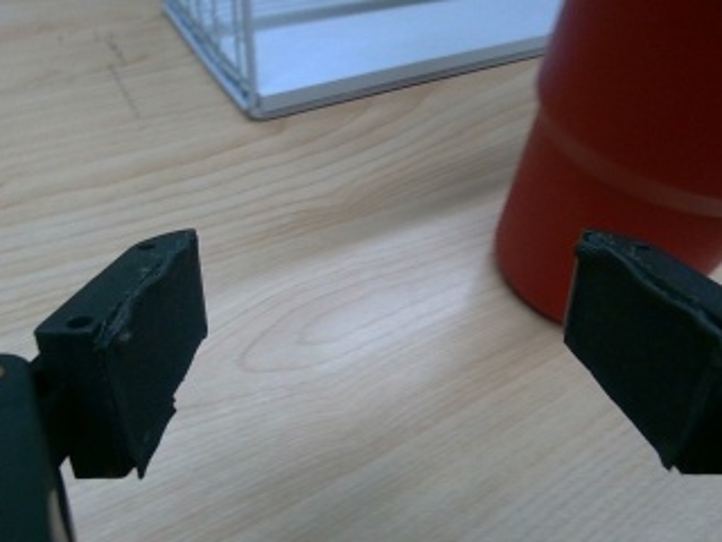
Tell me the distance between the camera and pixel x=350, y=222. Measure in meters. Round it. Just the number. 0.21
Of the two, pixel x=154, y=188 and pixel x=262, y=321, which is closest to the camera? pixel x=262, y=321
Need the farther of pixel x=215, y=351 and pixel x=244, y=217 from the camera. pixel x=244, y=217
Estimate the distance from the camera to pixel x=438, y=385. Measure in meters. Round it. Just the number. 0.17
Work out how far pixel x=364, y=353 is from pixel x=215, y=351. Measure in meters. Round it. Just the number. 0.05
